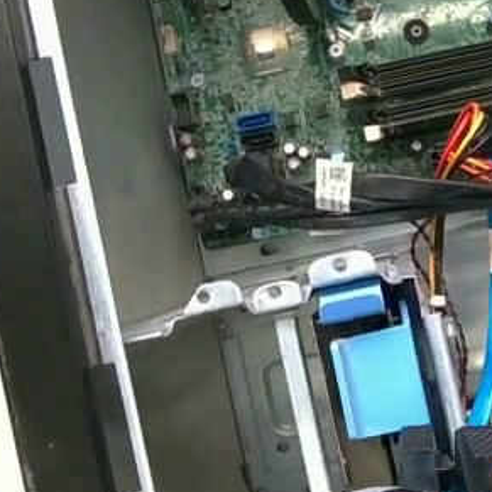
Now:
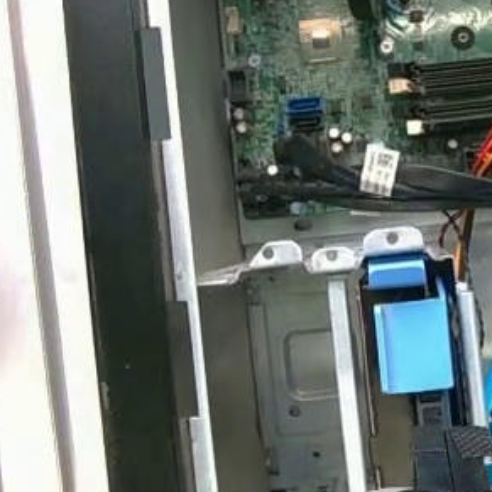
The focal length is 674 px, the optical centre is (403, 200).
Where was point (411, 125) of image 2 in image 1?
[369, 131]
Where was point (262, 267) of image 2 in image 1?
[200, 313]
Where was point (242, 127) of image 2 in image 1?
[191, 153]
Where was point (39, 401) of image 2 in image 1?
[11, 466]
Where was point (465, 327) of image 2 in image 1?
[436, 353]
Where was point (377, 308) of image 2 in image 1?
[334, 344]
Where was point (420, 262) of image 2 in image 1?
[375, 288]
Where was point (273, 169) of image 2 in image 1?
[228, 194]
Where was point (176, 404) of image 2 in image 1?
[114, 480]
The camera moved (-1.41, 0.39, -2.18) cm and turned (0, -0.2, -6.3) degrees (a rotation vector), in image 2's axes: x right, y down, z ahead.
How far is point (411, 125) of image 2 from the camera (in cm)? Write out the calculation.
In image 1: (369, 131)
Lens distortion: small
Corrected for the turn = (369, 131) rotated by (0, 0.2, 6.3) degrees = (379, 128)
Shift in x = 379 - 411 = -32 px
Pixels from centre = 379 - 403 = -24 px
Depth = (focal length · move right - pixels from centre · move ahead) / shift = (674 · (-1.41) - (-24) · (-2.18)) / (-32) = (-950.34 - 52.32) / (-32) = -1002.66 / (-32) = 31.3 cm
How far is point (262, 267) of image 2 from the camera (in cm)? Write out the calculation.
In image 1: (200, 313)
Lens distortion: small
Corrected for the turn = (200, 313) rotated by (0, 0.2, 6.3) degrees = (191, 290)
Shift in x = 191 - 262 = -71 px
Pixels from centre = 191 - 403 = -212 px
Depth = (focal length · move right - pixels from centre · move ahead) / shift = (674 · (-1.41) - (-212) · (-2.18)) / (-71) = (-950.34 - 462.16) / (-71) = -1412.5 / (-71) = 19.9 cm
